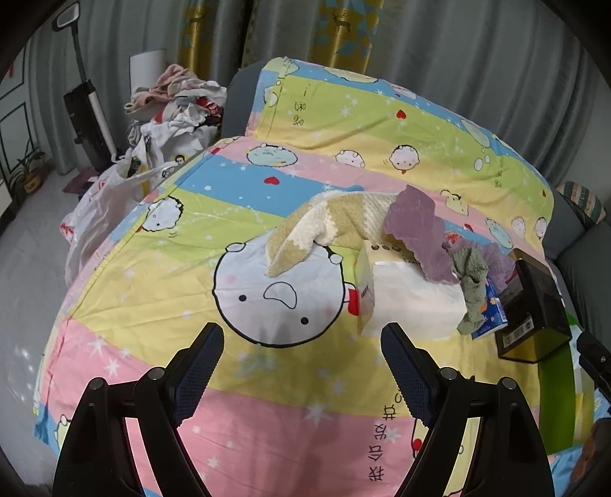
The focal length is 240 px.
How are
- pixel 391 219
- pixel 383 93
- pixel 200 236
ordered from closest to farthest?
pixel 391 219 < pixel 200 236 < pixel 383 93

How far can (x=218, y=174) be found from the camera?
355 mm

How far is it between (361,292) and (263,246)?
124 mm

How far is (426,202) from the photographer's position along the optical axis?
214mm

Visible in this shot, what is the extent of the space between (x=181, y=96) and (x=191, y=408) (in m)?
0.598

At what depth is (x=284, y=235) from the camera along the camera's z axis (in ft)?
0.888

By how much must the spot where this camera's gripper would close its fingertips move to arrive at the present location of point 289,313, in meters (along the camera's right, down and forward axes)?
(-0.013, 0.018, 0.105)

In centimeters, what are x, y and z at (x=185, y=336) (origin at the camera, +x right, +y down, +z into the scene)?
(-11.0, 7.0, 19.4)

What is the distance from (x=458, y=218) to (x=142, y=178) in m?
0.672

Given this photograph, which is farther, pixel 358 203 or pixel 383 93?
pixel 383 93

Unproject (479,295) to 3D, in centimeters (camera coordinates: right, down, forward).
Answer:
(18.8, 3.6, 19.9)

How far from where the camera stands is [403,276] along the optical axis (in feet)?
0.729

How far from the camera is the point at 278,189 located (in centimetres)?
36.3

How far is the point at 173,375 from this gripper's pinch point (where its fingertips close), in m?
0.078

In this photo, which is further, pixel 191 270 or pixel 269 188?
pixel 269 188

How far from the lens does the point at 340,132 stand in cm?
47.8

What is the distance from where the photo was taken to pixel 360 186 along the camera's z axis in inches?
15.65

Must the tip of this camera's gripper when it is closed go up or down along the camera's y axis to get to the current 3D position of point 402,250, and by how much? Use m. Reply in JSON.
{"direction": "up", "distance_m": 0.047}

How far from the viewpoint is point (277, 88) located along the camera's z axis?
16.78 inches

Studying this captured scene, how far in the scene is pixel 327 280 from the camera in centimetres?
27.0

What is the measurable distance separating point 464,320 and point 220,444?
28.9cm

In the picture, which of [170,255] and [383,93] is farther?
[383,93]

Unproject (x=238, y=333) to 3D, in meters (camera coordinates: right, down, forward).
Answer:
(-0.061, 0.068, 0.211)

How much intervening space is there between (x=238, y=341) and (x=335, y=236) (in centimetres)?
17.1

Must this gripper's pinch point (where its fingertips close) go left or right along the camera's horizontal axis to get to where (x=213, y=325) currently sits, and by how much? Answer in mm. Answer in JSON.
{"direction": "left", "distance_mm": 42}

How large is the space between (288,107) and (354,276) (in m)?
0.415

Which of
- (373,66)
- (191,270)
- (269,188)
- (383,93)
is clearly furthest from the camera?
(373,66)
